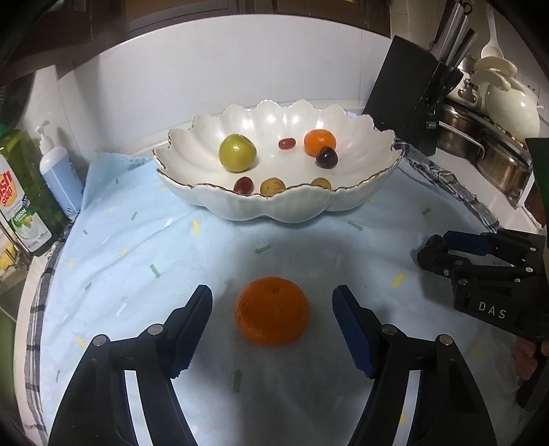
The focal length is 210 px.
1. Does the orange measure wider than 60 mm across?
No
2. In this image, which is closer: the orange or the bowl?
The orange
